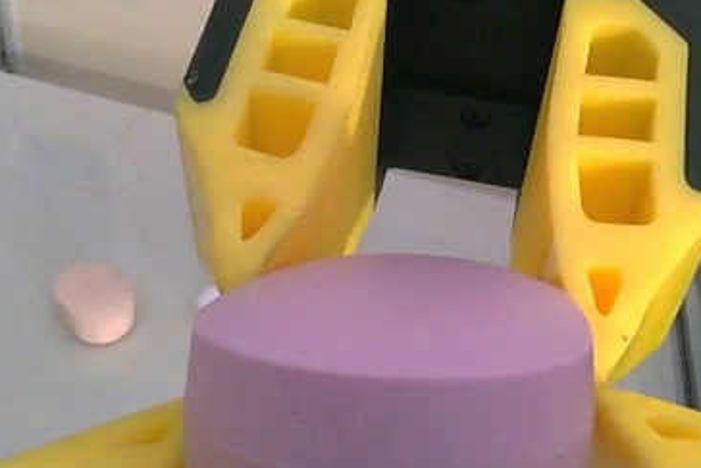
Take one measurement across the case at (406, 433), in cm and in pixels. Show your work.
Physical size ≈ 3.9 cm
Endpoints: (185, 433), (592, 433)
Size in the image = 592 - 185 = 407 px
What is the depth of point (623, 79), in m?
0.113
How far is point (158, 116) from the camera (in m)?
0.728
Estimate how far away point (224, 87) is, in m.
0.113
